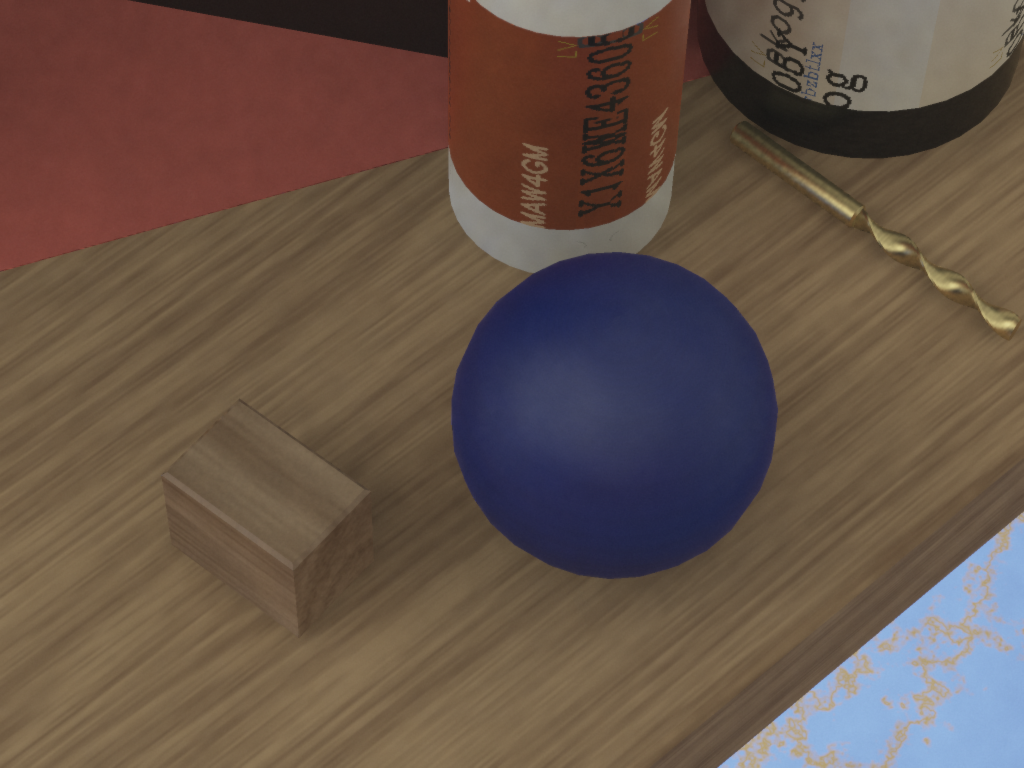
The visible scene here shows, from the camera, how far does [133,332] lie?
58.2 cm

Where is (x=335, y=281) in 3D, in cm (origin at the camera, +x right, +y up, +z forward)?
(-3.4, 1.9, 58.9)

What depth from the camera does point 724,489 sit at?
0.522 metres

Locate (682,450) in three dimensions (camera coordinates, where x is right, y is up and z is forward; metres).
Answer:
(0.028, -0.011, 0.514)

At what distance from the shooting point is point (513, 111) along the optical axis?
552 millimetres

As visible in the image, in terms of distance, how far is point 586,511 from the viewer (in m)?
0.517

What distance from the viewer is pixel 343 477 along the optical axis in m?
0.535

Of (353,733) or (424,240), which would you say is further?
(424,240)

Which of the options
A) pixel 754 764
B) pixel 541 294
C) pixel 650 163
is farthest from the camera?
pixel 754 764

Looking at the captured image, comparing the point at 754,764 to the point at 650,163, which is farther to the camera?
the point at 754,764

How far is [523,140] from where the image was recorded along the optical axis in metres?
0.557

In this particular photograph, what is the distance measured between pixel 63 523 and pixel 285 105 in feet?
0.337

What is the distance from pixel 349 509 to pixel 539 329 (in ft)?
0.153

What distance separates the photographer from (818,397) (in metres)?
0.576

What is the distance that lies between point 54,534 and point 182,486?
0.117ft

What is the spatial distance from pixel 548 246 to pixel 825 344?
0.181 ft

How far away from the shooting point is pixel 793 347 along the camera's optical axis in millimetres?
582

